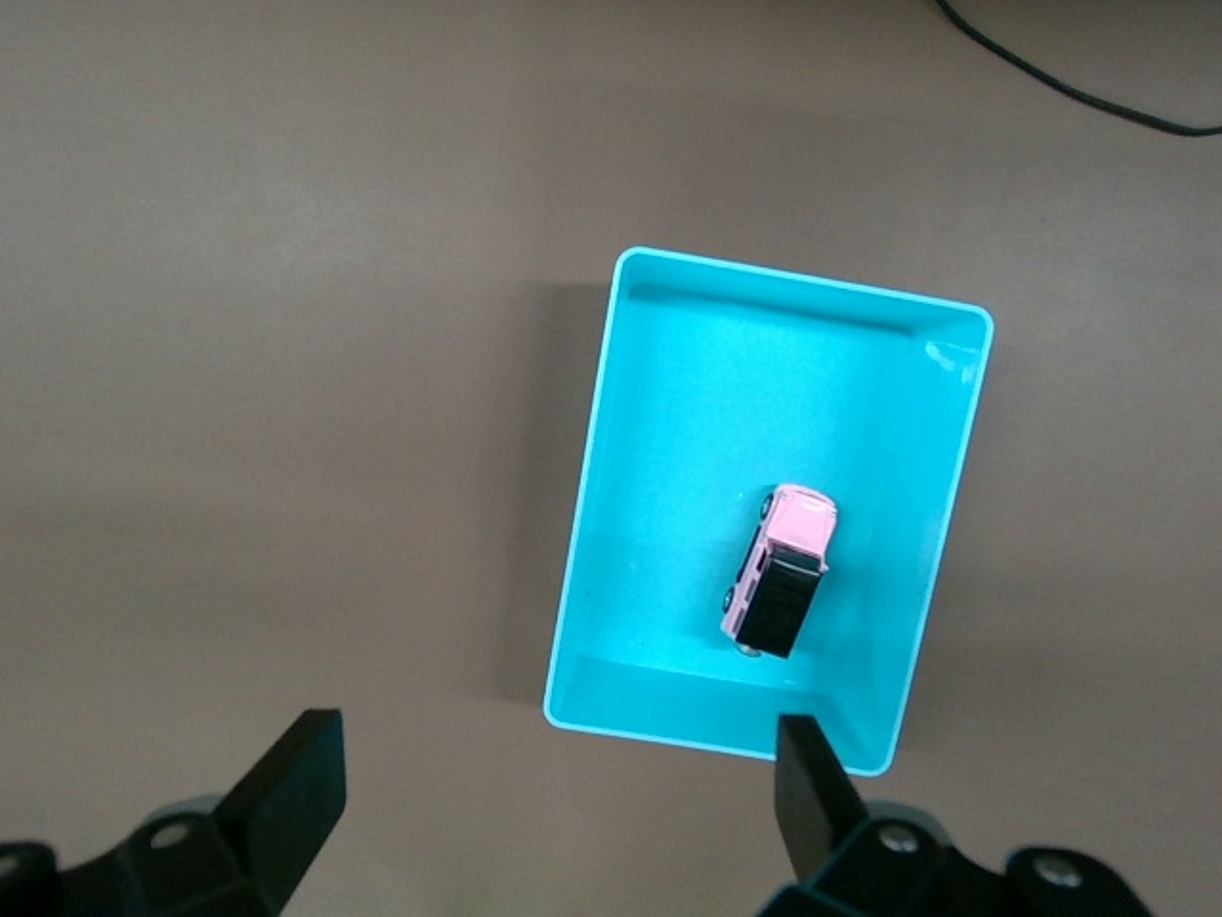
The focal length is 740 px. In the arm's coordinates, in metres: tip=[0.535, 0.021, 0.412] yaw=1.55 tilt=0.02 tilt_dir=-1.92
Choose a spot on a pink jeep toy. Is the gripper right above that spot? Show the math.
Pink jeep toy: pixel (783, 568)
Where the gripper would land: (607, 479)
Offset right in the picture ~ 0.125 m
Offset up in the picture ~ -0.058 m
Picture right, in the arm's axes = (cos(yaw), sin(yaw)) = (cos(1.55), sin(1.55)) = (0.021, 1.000)
Picture up, in the arm's axes = (-sin(yaw), cos(yaw)) = (-1.000, 0.021)
Move = offset right * picture right + offset up * picture up = 0.125 * (0.021, 1.000) + (-0.058) * (-1.000, 0.021) = (0.061, 0.124) m
Target = tip + move = (0.535, 0.021) + (0.061, 0.124) = (0.596, 0.145) m
Distance to move = sqrt(0.061**2 + 0.124**2) = 0.138 m
Lined up (within 0.02 m)? 0.138 >= 0.02, so no
